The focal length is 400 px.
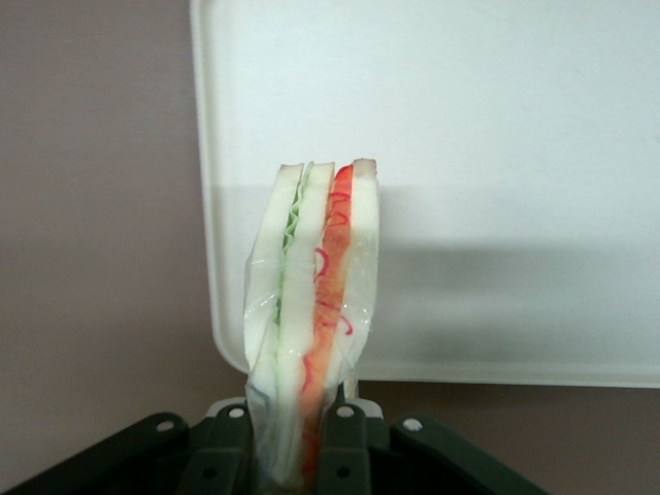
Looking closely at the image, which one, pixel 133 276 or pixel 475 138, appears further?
pixel 133 276

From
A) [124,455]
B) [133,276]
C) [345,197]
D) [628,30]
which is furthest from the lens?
[133,276]

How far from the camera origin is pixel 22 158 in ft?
0.897

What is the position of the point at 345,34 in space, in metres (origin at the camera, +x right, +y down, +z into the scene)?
(0.008, -0.132, 0.241)

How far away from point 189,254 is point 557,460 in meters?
0.305

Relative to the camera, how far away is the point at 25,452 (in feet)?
1.064

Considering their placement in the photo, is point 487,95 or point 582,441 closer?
point 487,95

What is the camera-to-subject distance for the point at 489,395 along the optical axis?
0.284m

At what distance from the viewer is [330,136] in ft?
0.831

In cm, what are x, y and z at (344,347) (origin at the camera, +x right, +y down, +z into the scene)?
(0.4, 3.2, 13.7)

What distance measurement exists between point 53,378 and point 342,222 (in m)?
0.285

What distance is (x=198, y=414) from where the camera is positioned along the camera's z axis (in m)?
0.305

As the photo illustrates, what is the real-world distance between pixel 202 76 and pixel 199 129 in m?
0.032

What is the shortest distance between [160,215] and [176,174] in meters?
0.031

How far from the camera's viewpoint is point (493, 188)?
0.252m

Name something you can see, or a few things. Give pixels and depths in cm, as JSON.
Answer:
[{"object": "sandwich", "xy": [310, 310], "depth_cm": 14.0}]

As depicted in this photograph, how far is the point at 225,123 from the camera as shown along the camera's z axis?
0.257 meters

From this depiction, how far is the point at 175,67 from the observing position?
0.832ft
